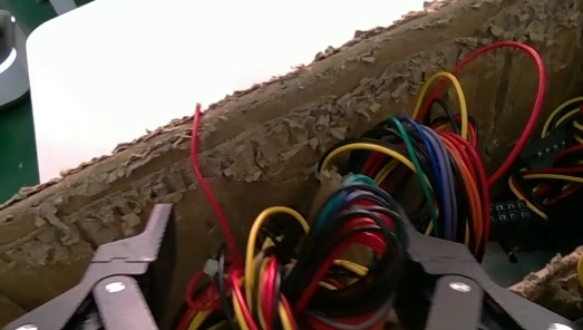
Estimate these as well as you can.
Q1. how far apart the spot at pixel (569, 28) and the spot at pixel (58, 181)
[cm]
A1. 21.2

Q2. From where this photo was taken, how far away is the spot at pixel (569, 28)? [cm]
A2. 21.5

Q3. Quick sanity check: the spot at pixel (156, 187) more than 36 cm out from the camera?
A3. no

Q4. So how far away from us is the spot at pixel (552, 129) in this picture? [cm]
A4. 24.6

Q5. What's the distance from my viewpoint to the spot at pixel (116, 76)? [cm]
A5. 69.8

